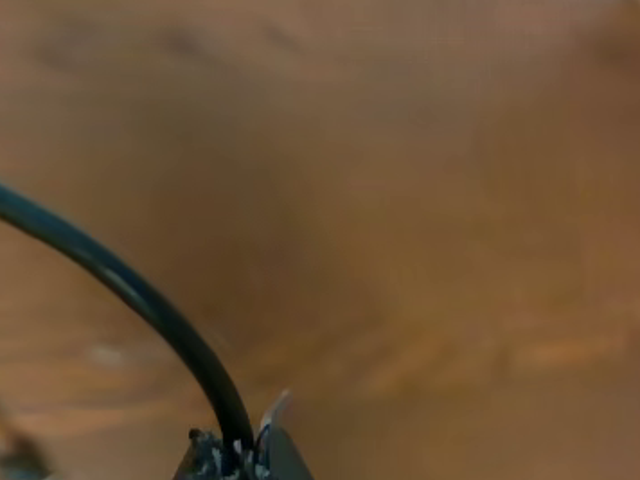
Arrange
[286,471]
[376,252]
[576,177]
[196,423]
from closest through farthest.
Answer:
[286,471], [196,423], [376,252], [576,177]

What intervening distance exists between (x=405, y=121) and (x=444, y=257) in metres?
0.11

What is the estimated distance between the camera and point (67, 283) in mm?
312

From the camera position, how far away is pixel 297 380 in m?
0.34

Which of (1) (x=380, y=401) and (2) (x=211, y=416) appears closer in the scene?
(2) (x=211, y=416)

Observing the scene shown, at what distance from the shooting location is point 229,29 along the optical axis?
0.42 m

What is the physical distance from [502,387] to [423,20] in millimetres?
293

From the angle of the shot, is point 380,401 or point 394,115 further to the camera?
point 394,115

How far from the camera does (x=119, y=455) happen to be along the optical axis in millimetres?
287

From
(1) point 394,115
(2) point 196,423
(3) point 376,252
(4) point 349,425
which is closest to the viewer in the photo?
(2) point 196,423

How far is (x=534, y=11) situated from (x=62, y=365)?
1.595ft

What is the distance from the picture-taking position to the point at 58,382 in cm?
29.0

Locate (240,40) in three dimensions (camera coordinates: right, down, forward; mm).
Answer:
(-59, -143, 423)

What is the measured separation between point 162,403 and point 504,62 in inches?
15.17

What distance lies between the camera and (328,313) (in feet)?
1.19

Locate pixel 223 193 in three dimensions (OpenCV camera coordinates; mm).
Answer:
(-62, -30, 369)

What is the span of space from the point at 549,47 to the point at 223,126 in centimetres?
30.5

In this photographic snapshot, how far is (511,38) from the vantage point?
521 mm

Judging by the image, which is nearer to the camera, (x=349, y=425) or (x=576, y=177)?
(x=349, y=425)

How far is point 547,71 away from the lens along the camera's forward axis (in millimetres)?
521

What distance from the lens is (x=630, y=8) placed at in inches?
23.36

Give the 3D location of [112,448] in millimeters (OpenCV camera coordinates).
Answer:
(-108, 109, 287)

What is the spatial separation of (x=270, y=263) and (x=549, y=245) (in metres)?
0.21
